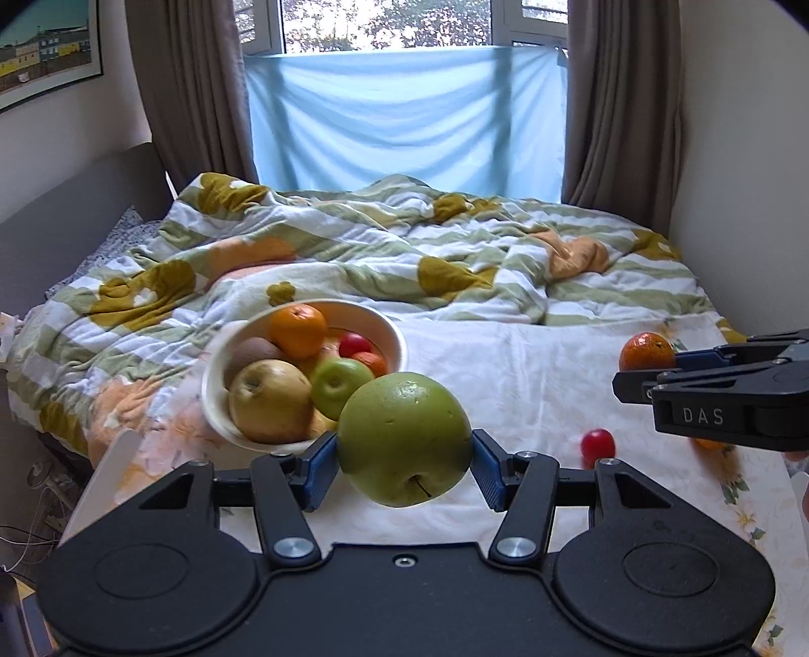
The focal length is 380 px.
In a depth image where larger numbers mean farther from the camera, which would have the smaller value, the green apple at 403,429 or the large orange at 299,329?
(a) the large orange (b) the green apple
(b)
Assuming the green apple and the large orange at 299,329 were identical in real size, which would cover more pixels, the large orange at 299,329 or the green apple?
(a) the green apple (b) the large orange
(a)
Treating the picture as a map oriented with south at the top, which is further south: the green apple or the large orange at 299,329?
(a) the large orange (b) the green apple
(a)
